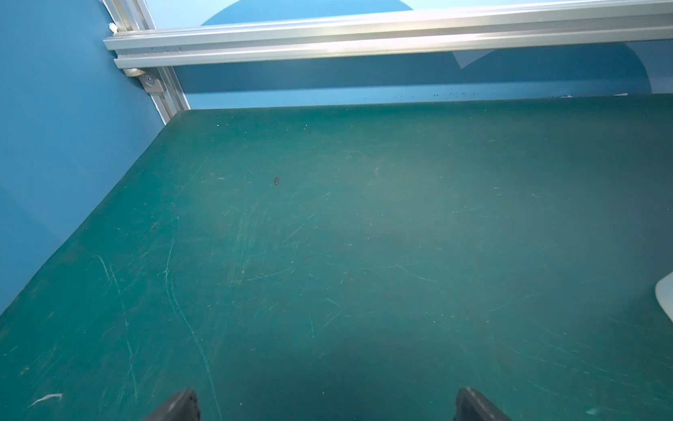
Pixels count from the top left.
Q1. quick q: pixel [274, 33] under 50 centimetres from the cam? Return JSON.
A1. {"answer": true}

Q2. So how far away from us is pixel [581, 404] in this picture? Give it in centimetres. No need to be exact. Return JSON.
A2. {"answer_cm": 14}

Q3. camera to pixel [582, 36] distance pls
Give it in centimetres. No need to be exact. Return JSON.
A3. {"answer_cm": 29}

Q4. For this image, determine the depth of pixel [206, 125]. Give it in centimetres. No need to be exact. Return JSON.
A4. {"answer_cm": 36}

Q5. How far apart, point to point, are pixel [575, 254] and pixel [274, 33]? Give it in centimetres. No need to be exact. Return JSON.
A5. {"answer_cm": 34}

